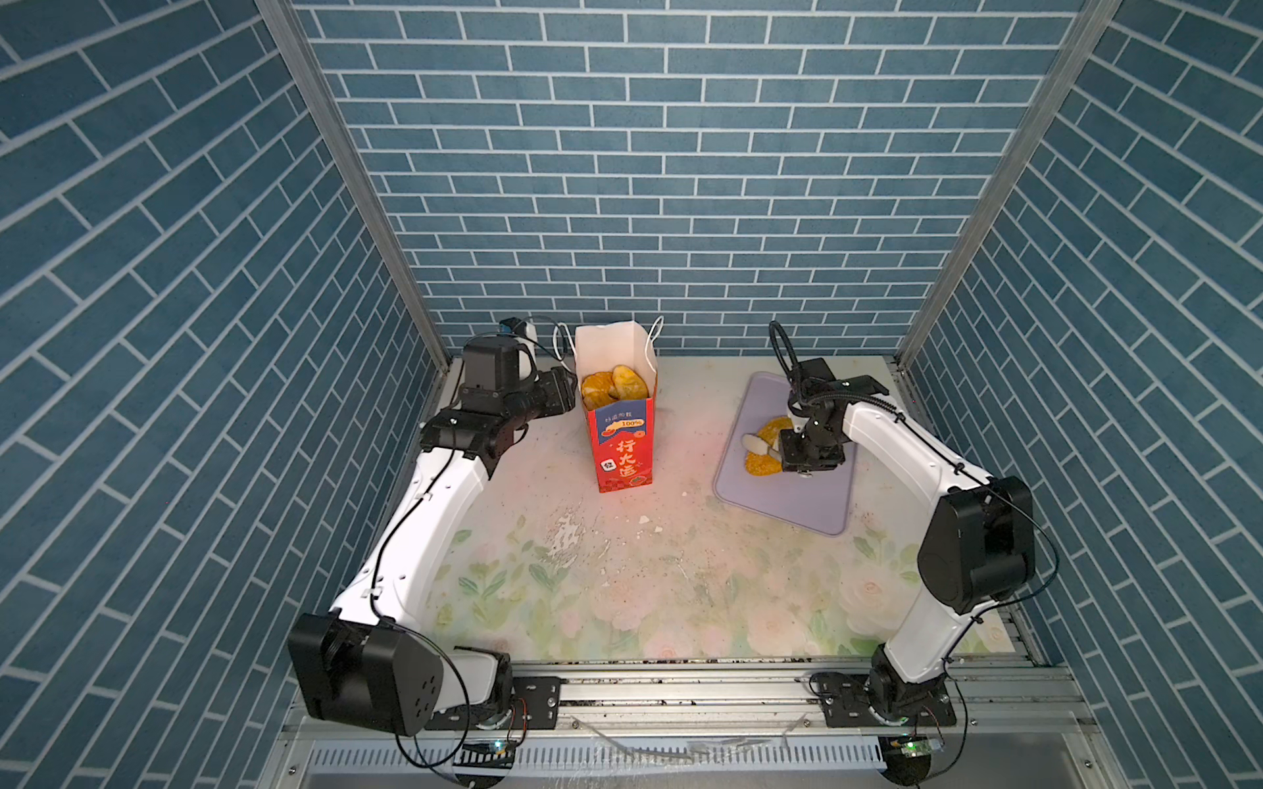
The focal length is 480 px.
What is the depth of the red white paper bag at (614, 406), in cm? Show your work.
Edge pixels: (608, 323), (621, 490)
Real span ≈ 33.1 cm
Apparent span = sqrt((621 - 608)^2 + (490 - 323)^2) = 168 px
Depth = focal length * real span / apparent span = 480 * 33.1 / 168 = 94.6 cm
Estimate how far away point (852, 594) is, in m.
0.87
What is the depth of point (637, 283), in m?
1.11
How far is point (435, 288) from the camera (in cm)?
113.6
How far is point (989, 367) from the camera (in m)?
0.97
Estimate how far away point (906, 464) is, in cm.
55.9
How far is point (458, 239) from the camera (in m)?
1.03
